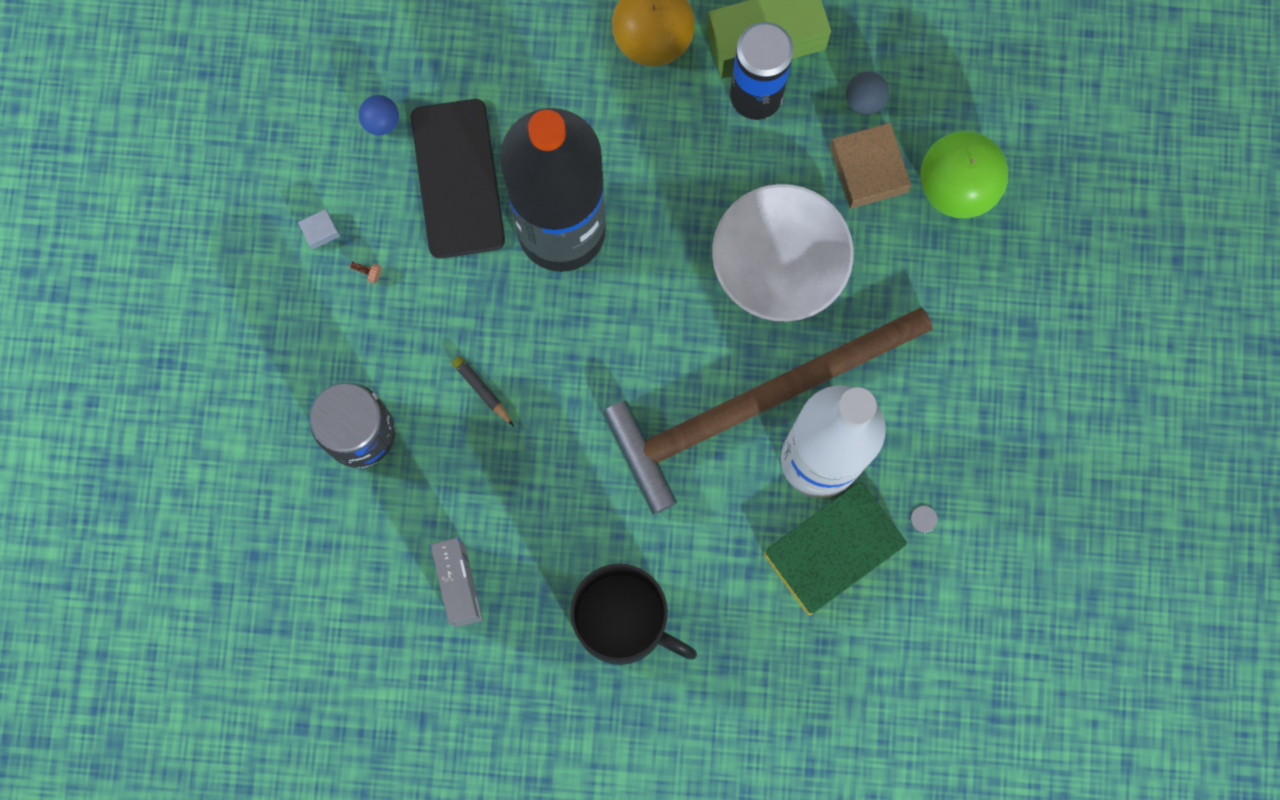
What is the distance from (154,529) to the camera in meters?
1.739

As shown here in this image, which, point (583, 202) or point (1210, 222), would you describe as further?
point (1210, 222)

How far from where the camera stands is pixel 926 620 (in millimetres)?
1726

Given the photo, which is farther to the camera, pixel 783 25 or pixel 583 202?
pixel 783 25

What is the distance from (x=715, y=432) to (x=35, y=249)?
695 millimetres

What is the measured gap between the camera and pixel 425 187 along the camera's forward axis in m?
1.790

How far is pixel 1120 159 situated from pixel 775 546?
525mm

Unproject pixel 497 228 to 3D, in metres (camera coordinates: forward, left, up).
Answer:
(1.783, 0.140, 0.169)

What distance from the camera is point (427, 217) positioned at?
178.5cm

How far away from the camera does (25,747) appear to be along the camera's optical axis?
170.2cm

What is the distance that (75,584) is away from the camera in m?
1.729

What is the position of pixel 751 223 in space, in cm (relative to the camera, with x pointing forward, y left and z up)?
(178.4, -11.0, 17.4)

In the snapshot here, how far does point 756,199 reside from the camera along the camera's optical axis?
5.817 ft

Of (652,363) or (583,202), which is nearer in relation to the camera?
(583,202)

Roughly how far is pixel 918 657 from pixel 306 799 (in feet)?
1.942

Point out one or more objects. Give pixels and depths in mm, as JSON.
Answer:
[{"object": "can", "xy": [761, 70], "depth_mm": 1681}, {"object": "box", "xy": [870, 165], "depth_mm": 1777}]

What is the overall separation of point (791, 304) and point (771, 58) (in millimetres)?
241

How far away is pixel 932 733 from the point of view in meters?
1.707
